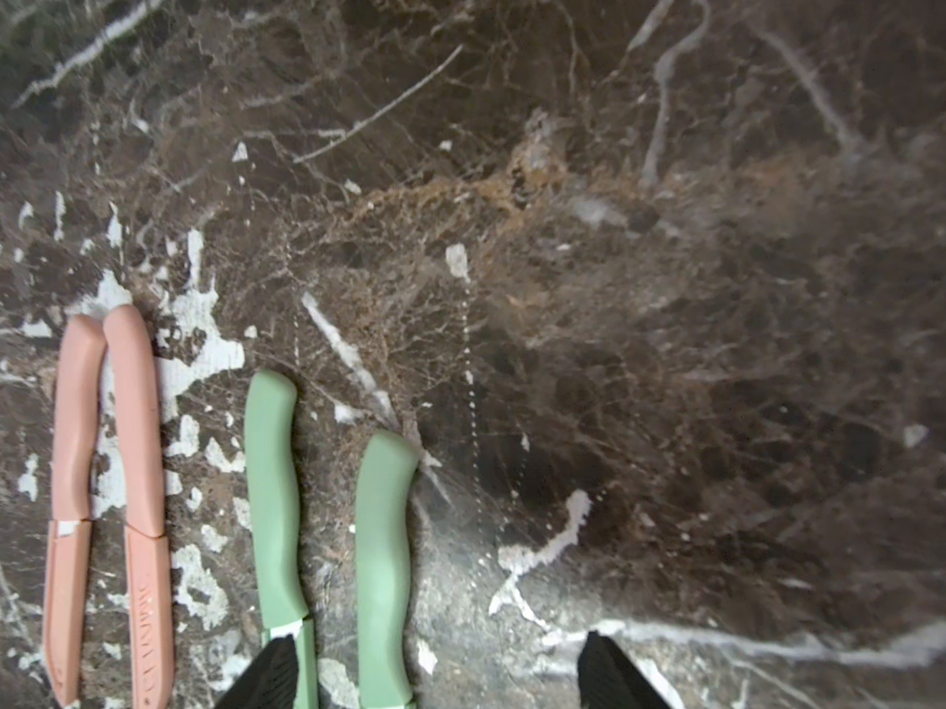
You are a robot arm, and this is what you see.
[request] The mint green fruit knife @ (272,397) - right of the hand or not?
[reply] Nope
[request] How far forward, along the gripper's axis, is the mint green fruit knife @ (272,397) from the tips of the jaws? A rough figure will do. Don't use digits.
[reply] Three inches
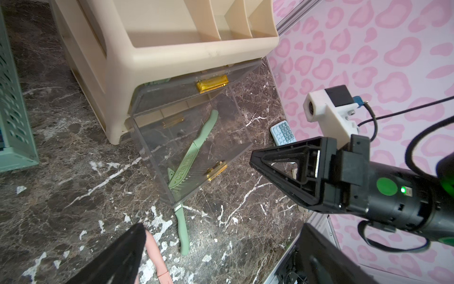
[request] The organizer @ (111,45) - right of the hand or not?
[reply] Nope
[request] How far forward, along the gripper's axis, is the organizer @ (111,45) from the tips of the jaws? A rough figure will do. Don't use digits.
[reply] Two inches
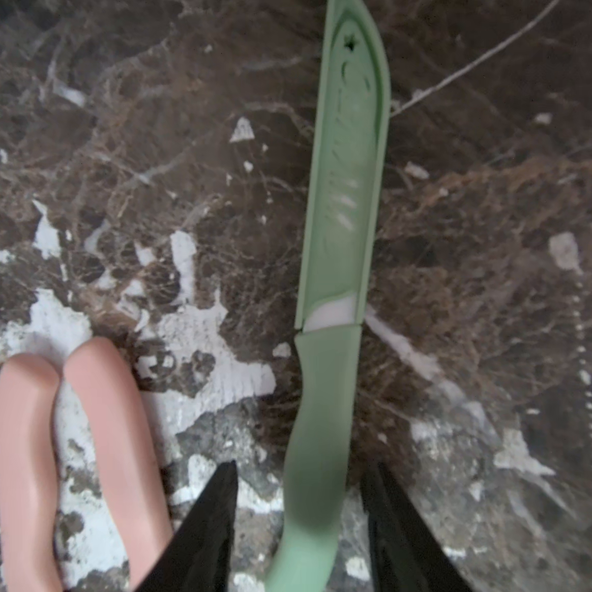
[request] The mint green fruit knife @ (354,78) - right of the hand or not?
[reply] Yep
